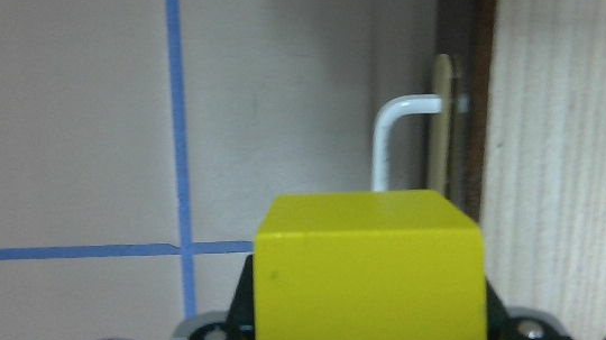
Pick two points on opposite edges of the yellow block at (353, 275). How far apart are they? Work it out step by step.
Actual size ≈ 5.1 cm
Edge pixels: (254, 275), (484, 275)
Size in the image = 484 − 254 = 230 px
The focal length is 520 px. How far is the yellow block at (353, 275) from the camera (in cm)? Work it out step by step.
Distance from the camera = focal length × actual size / size in the image = 520 × 5.1 / 230 = 11.5 cm
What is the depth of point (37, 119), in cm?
40.5
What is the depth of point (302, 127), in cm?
41.1
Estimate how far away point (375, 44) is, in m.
0.401
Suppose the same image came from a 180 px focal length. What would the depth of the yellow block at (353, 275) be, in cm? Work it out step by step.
Distance from the camera = focal length × actual size / size in the image = 180 × 5.1 / 230 = 4.0 cm
